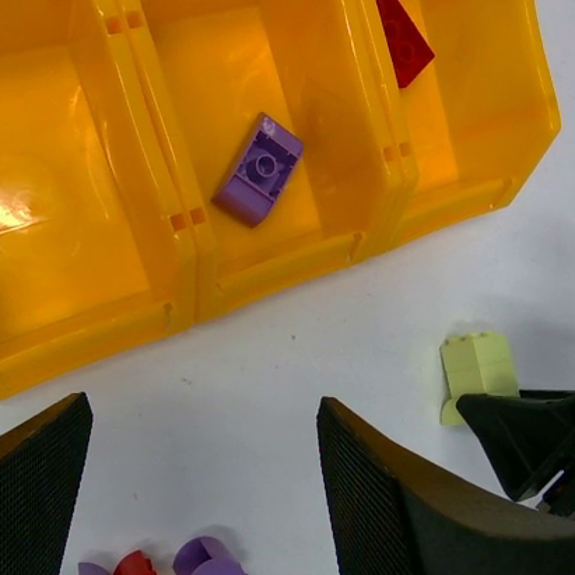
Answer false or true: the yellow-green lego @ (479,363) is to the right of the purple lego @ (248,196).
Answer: true
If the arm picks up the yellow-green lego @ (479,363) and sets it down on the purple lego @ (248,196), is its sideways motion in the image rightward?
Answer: no
